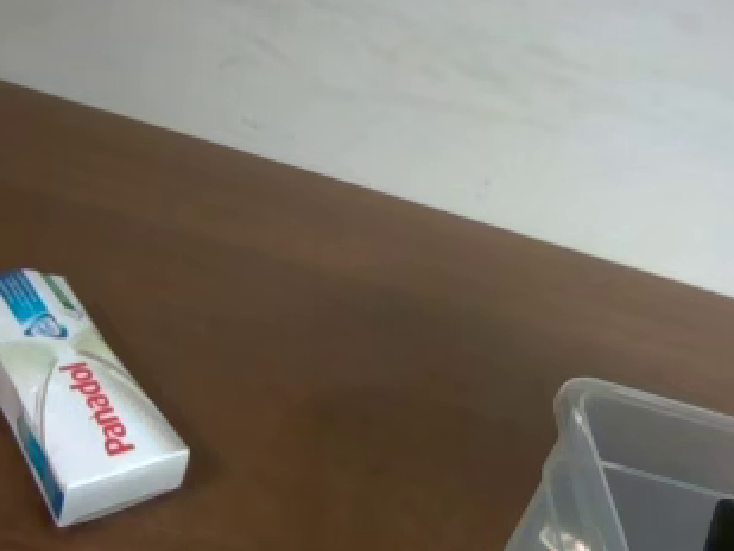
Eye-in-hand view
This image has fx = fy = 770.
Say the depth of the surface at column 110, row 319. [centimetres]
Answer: 38.5 centimetres.
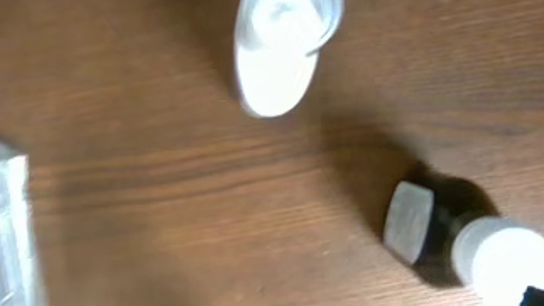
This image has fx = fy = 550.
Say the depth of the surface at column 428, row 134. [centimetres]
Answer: 32.2 centimetres.
